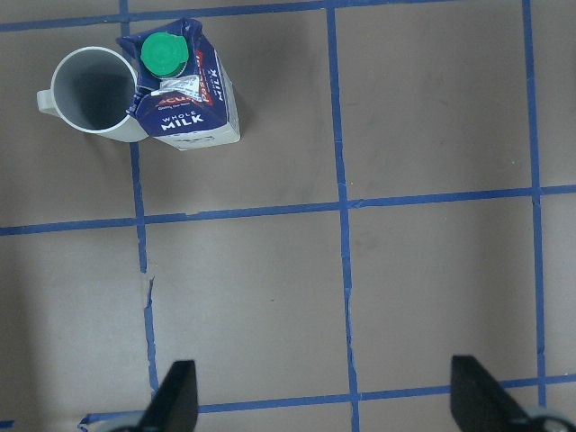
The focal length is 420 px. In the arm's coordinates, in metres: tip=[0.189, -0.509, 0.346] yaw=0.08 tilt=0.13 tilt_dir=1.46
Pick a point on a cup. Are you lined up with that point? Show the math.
Cup: at (93, 87)
Where the gripper would land: (294, 266)
Offset right in the picture ≈ -0.219 m
Offset up in the picture ≈ 0.209 m
Picture right, in the arm's axes = (cos(yaw), sin(yaw)) = (cos(0.08), sin(0.08)) = (0.997, 0.080)
Picture up, in the arm's axes = (-sin(yaw), cos(yaw)) = (-0.080, 0.997)
Move = offset right × picture right + offset up × picture up = -0.219 × (0.997, 0.080) + 0.209 × (-0.080, 0.997) = (-0.235, 0.191) m
Target = tip + move = (0.189, -0.509) + (-0.235, 0.191) = (-0.046, -0.318) m
Distance to move = √((-0.235)² + 0.191²) = 0.303 m
Lined up (within 0.02 m)? 0.303 ≥ 0.02, so no
